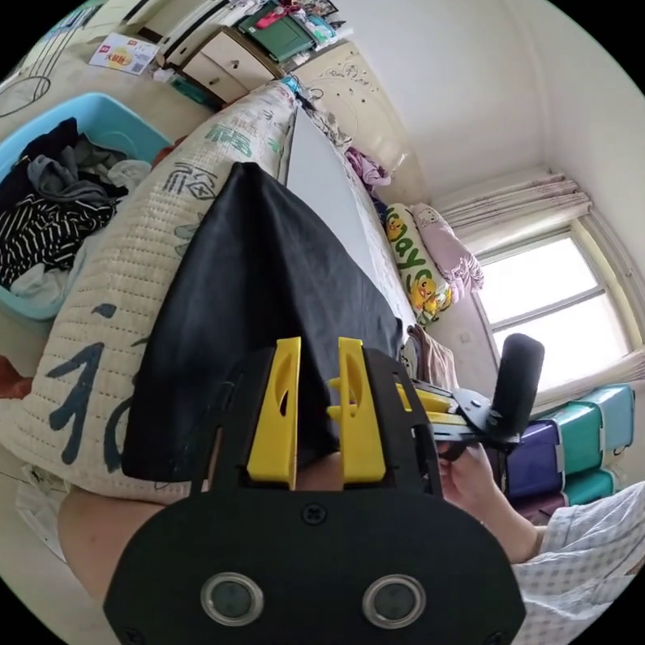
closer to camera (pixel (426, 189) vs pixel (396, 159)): pixel (396, 159)
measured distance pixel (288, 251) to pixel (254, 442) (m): 0.277
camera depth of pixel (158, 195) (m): 0.207
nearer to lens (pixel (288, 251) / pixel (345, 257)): pixel (288, 251)
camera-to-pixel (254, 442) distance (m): 0.067
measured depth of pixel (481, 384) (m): 1.798
